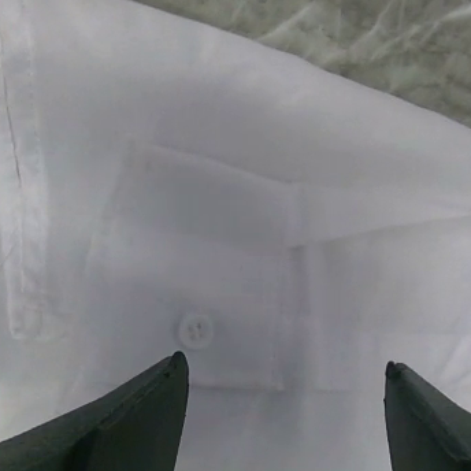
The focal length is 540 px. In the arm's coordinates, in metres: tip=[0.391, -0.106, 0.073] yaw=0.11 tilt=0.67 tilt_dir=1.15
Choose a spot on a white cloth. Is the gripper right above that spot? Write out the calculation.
White cloth: pixel (160, 186)
Spot straight below the gripper: (235, 311)
Error right in the image: about -0.024 m
Error up in the image: about 0.046 m
Image right, in the arm's axes = (cos(yaw), sin(yaw)) = (cos(0.11), sin(0.11)) = (0.994, 0.110)
Image up, in the arm's axes = (-sin(yaw), cos(yaw)) = (-0.110, 0.994)
Move = error right * image right + error up * image up = -0.024 * (0.994, 0.110) + 0.046 * (-0.110, 0.994) = (-0.029, 0.043) m
New position = tip + move = (0.391, -0.106) + (-0.029, 0.043) = (0.362, -0.063) m
Distance to move = sqrt((-0.029)^2 + 0.043^2) = 0.052 m
Lined up (within 0.02 m)? 0.052 >= 0.02, so no
